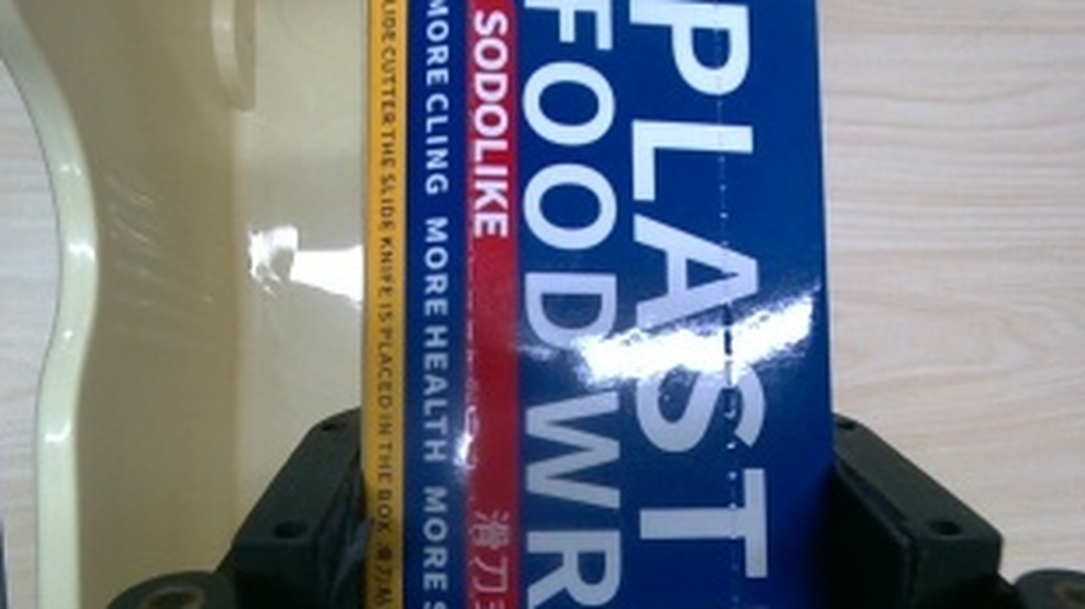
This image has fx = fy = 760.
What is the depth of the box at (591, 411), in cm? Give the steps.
Actual span ≈ 5.3 cm
Opposite edges: (365, 411), (827, 411)
Span in pixels = 827 - 365 = 462 px
Distance from the camera = focal length × actual span / span in pixels = 760 × 5.3 / 462 = 8.7 cm
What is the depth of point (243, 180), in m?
0.342
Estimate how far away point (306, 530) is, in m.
0.072
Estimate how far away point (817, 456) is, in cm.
8.8
